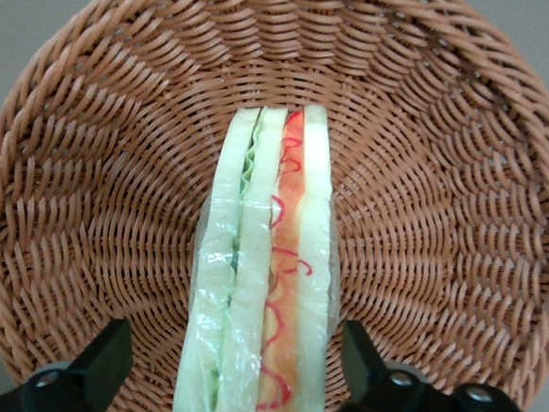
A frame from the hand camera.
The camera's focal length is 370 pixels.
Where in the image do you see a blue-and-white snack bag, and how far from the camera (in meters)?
There isn't a blue-and-white snack bag in this view.

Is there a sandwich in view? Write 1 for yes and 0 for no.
1

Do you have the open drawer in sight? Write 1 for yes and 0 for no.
0

